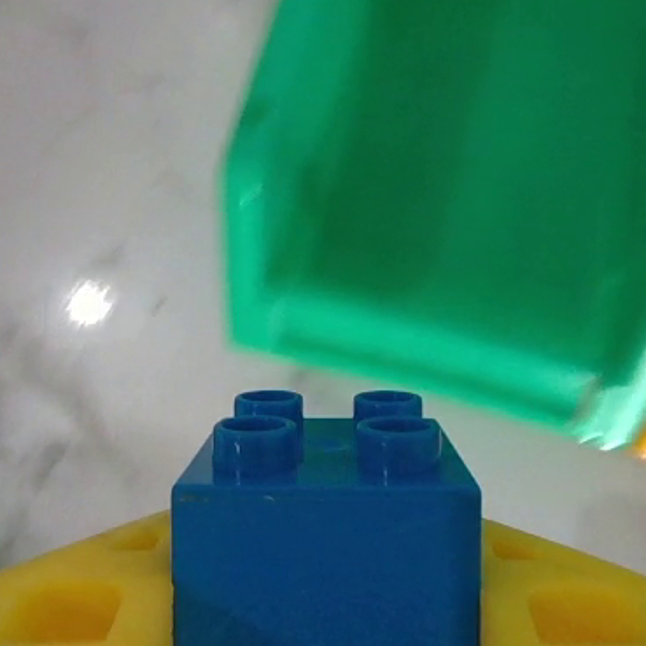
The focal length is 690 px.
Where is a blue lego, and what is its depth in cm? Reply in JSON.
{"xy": [326, 534], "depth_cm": 6.7}
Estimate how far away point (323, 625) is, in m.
0.07
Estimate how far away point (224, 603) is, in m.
0.07
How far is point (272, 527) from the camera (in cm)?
6.8
